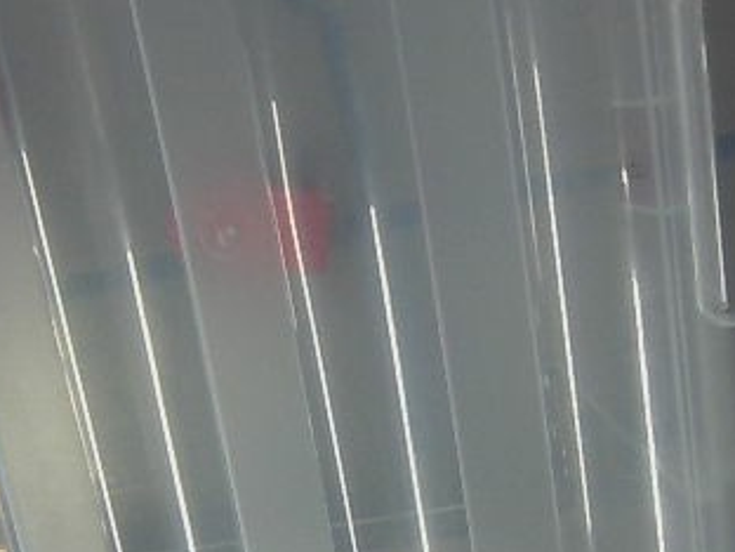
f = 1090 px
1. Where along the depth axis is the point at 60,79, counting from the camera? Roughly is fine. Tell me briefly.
Along the camera's viewing axis, the point at 60,79 is 33 centimetres out.
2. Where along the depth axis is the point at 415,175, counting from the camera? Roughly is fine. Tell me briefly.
Along the camera's viewing axis, the point at 415,175 is 33 centimetres out.
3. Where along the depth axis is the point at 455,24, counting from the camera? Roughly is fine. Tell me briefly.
Along the camera's viewing axis, the point at 455,24 is 33 centimetres out.
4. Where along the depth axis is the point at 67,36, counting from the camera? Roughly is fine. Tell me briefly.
Along the camera's viewing axis, the point at 67,36 is 33 centimetres out.
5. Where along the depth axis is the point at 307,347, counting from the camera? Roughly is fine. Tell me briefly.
Along the camera's viewing axis, the point at 307,347 is 34 centimetres out.
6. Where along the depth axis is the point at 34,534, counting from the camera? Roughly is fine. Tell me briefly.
Along the camera's viewing axis, the point at 34,534 is 35 centimetres out.
